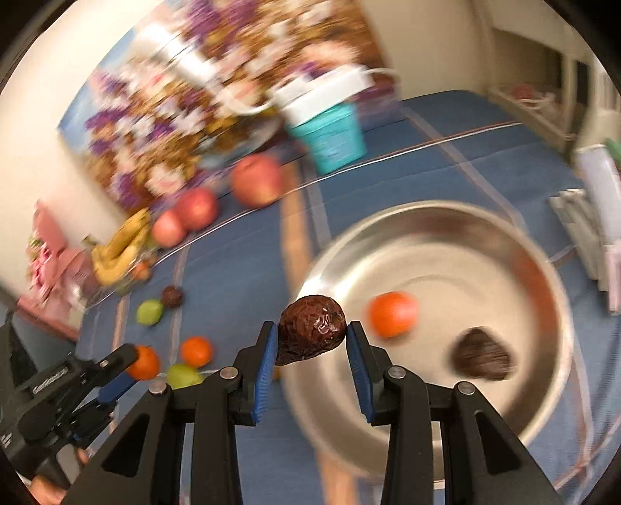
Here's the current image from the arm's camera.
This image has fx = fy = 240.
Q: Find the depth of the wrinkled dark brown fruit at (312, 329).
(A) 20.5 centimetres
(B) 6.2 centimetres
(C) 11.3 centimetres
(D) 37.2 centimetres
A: (C) 11.3 centimetres
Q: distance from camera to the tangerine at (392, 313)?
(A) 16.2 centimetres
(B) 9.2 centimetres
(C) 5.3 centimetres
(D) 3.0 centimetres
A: (A) 16.2 centimetres
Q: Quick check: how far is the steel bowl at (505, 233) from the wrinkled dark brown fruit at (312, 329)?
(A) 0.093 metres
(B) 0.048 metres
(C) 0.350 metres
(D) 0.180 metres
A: (D) 0.180 metres
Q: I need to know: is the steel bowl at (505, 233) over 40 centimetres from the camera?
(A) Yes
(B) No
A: (B) No
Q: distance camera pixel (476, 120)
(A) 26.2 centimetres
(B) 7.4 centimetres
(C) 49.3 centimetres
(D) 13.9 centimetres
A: (A) 26.2 centimetres
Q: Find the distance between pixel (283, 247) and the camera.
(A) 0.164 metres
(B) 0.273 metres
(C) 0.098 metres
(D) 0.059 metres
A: (B) 0.273 metres
